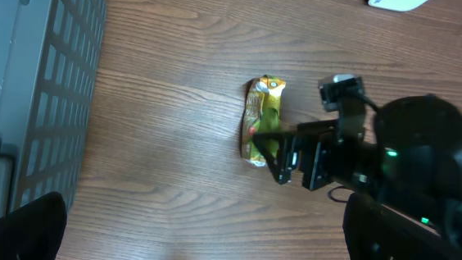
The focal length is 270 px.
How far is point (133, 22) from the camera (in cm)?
42.1
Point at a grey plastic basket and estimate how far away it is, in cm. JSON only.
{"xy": [20, 33], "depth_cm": 17.2}
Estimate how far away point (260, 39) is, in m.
0.442
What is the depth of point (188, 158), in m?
0.418
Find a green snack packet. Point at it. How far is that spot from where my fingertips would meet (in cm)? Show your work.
Where the fingertips would meet: pixel (198, 207), depth ≈ 9.5 cm
Green snack packet: pixel (260, 121), depth ≈ 39.3 cm
Ahead = object depth − fingertip depth = 39.3 − 9.5 = 29.8 cm
Right of the fingertips ≈ 8.8 cm
Down from the fingertips ≈ -2.1 cm
Distance = √(ahead² + right² + down²) = √(29.8² + 8.8² + (-2.1)²) = 31.1 cm
